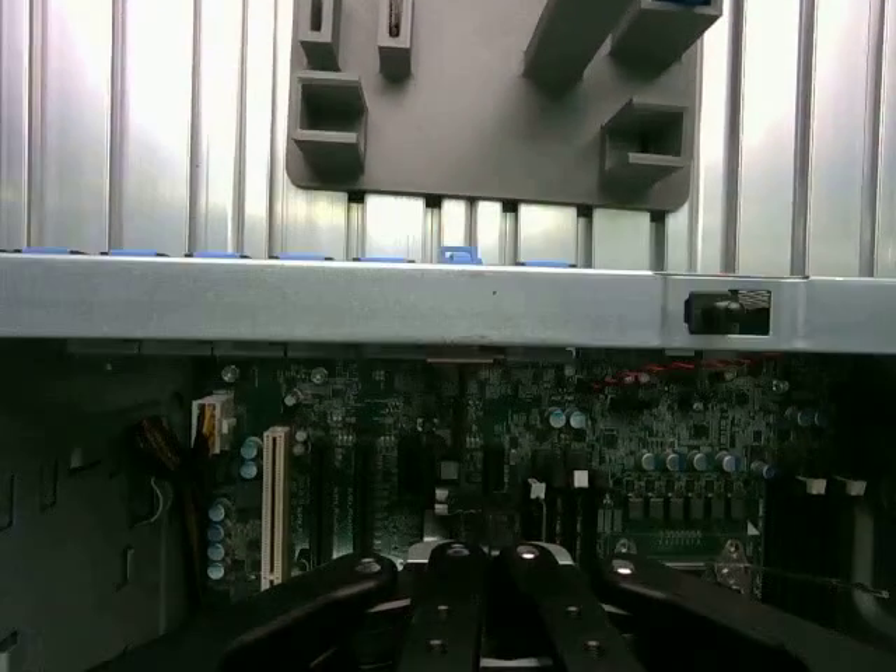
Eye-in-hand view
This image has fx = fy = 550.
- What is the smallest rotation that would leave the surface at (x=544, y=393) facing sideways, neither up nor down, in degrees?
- 89 degrees
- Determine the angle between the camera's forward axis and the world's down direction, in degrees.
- 4 degrees
